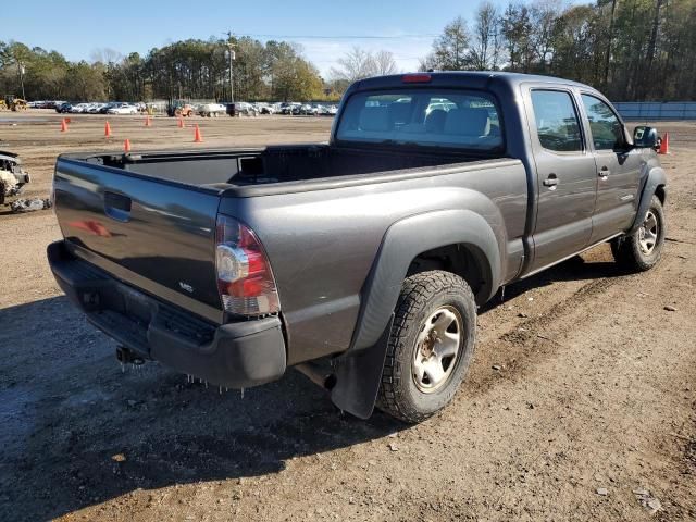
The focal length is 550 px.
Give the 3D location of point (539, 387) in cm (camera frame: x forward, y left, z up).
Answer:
(357, -124, -82)

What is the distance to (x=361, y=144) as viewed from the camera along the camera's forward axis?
15.3ft

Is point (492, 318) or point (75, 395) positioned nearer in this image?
point (75, 395)

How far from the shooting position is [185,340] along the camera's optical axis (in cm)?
239

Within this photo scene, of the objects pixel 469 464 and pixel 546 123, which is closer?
pixel 469 464

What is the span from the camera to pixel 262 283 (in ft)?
7.37

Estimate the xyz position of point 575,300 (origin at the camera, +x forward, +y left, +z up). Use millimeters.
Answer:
(5066, -2090, -364)

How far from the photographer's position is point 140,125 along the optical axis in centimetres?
3812

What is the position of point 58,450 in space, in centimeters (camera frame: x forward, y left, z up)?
(290, 152, -100)

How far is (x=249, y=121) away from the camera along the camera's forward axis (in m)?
50.2

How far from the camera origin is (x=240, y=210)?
2174 mm

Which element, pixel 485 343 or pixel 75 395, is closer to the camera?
pixel 75 395

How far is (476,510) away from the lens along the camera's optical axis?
8.24ft

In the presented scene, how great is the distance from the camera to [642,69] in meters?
74.4

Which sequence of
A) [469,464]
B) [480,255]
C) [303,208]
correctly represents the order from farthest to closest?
[480,255], [469,464], [303,208]

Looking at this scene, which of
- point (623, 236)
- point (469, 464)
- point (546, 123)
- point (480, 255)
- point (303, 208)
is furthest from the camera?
point (623, 236)

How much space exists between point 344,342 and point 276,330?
427 millimetres

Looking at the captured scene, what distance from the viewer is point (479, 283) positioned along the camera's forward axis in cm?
358

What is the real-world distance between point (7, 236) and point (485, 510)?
23.5 feet

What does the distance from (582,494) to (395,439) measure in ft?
3.16

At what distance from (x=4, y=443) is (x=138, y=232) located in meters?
1.42

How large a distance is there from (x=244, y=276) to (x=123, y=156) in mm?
1971

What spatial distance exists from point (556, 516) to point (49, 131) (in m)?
33.5
